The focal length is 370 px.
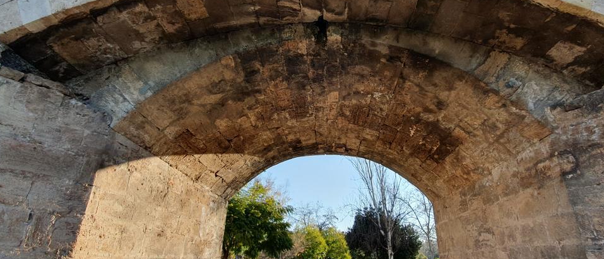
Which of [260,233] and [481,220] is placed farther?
[260,233]

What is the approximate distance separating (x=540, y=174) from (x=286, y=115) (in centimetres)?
277

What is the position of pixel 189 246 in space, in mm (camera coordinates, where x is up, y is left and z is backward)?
(-1529, 1460, -4950)

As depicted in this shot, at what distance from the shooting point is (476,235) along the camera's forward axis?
451 cm

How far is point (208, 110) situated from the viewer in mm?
3869

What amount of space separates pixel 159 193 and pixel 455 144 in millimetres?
3360

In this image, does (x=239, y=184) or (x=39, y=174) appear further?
(x=239, y=184)

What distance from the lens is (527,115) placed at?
3.12 m

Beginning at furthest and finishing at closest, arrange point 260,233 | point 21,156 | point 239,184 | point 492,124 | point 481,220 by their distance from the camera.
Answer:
point 260,233 > point 239,184 > point 481,220 > point 492,124 > point 21,156

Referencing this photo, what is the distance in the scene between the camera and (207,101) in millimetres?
3734

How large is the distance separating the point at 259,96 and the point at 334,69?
0.89m

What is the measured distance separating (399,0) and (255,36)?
129 centimetres

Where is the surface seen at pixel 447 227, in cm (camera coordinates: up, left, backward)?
(-149, -224, -551)

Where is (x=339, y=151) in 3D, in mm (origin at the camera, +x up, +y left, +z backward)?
(-374, -648, -6133)

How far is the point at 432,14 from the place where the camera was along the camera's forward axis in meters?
2.98

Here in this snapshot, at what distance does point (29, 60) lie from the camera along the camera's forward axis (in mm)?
3159

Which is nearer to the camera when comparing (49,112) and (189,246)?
(49,112)

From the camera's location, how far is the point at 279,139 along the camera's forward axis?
5245 millimetres

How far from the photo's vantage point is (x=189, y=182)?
4804 millimetres

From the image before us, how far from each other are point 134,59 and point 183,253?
2637 mm

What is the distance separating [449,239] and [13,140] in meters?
5.33

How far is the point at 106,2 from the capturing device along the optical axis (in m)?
2.86

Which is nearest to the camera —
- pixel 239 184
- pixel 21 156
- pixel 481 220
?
pixel 21 156
